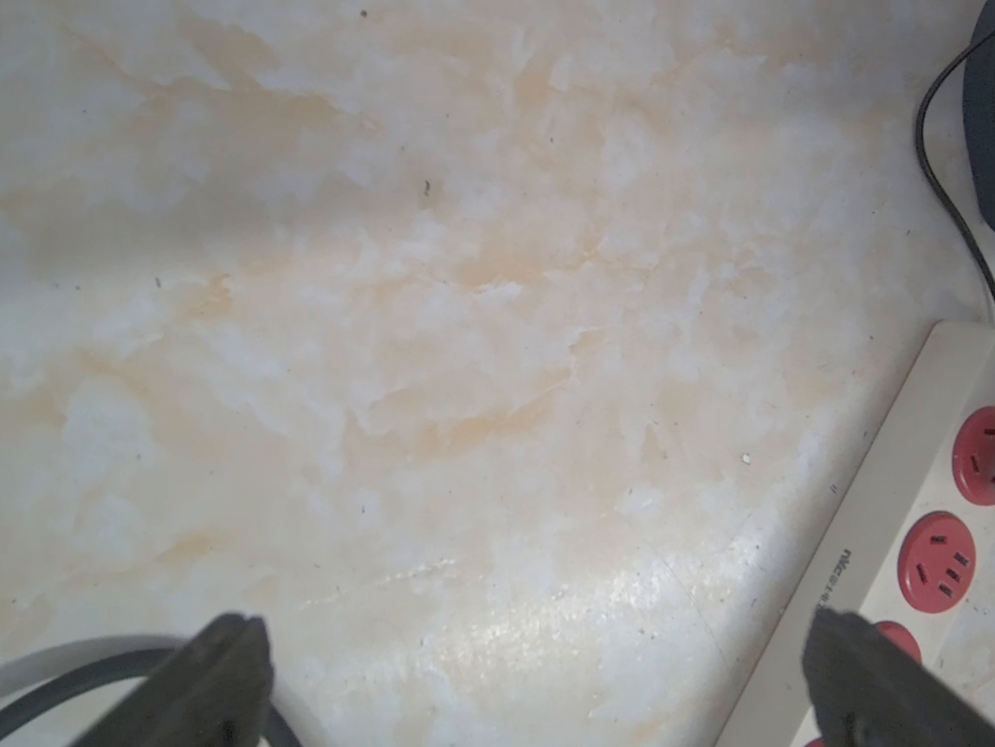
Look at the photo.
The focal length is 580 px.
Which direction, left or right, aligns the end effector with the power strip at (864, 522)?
right

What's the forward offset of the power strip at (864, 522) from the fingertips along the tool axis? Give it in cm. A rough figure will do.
11

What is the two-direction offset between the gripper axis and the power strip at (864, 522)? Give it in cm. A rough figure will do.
14 right, 9 down

